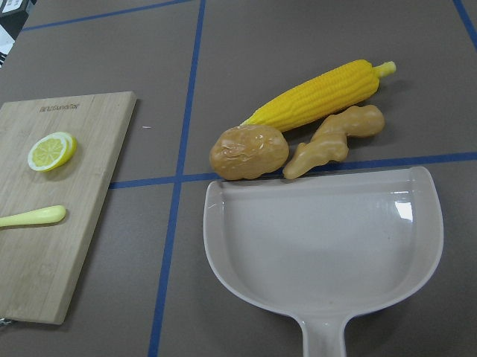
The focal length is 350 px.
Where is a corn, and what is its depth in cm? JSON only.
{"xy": [320, 93], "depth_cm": 40.7}
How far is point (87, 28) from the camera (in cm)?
66.4
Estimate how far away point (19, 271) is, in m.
0.40
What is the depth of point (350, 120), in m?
0.40
